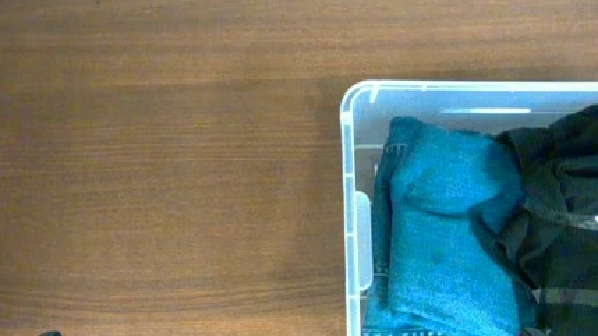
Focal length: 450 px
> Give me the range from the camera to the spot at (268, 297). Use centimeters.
Approximately 48.8 centimeters.
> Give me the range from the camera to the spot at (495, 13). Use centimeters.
Approximately 58.8 centimeters.
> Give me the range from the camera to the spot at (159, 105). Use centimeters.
Approximately 55.0 centimeters.
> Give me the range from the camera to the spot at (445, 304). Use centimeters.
Approximately 38.7 centimeters.
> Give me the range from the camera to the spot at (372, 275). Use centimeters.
Approximately 40.8 centimeters.
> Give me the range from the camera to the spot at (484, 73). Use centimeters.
Approximately 56.4 centimeters.
